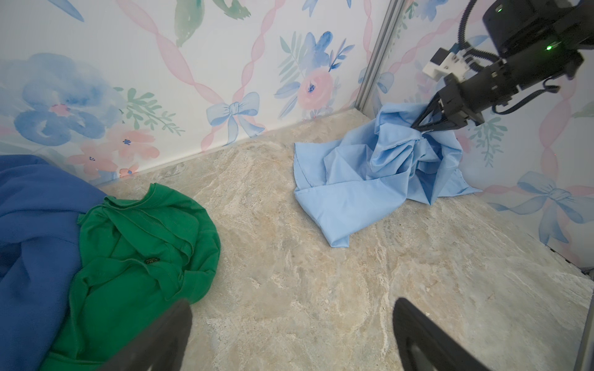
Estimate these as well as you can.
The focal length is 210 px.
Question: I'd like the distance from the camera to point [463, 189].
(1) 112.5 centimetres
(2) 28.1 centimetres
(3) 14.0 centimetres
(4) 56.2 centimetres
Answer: (4)

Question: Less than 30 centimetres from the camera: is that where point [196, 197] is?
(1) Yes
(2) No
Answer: (2)

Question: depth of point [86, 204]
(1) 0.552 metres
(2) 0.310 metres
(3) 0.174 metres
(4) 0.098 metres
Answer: (2)

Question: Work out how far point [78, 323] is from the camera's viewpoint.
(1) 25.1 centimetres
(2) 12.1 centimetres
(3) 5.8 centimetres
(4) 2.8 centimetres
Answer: (1)

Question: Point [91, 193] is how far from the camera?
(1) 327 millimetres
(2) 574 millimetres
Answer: (1)

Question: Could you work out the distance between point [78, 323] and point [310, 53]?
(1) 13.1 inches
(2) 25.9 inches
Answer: (2)

